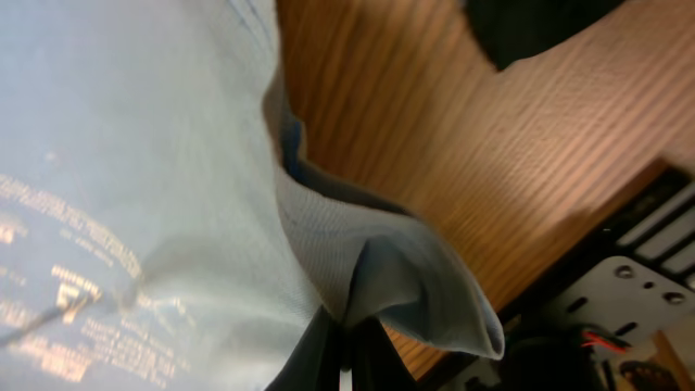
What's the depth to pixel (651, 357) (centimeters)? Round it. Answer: Pixel (651, 357) is at a depth of 24 centimeters.
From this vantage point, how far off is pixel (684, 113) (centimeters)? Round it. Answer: Pixel (684, 113) sits 19 centimeters from the camera.
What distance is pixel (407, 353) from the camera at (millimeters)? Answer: Along the camera's viewing axis, pixel (407, 353) is 302 millimeters out.
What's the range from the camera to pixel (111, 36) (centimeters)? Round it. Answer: From where the picture was taken, pixel (111, 36) is about 21 centimeters away.
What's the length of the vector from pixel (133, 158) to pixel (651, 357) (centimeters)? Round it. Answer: Pixel (133, 158) and pixel (651, 357) sit about 39 centimeters from each other.
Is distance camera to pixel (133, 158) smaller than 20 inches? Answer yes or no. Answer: yes
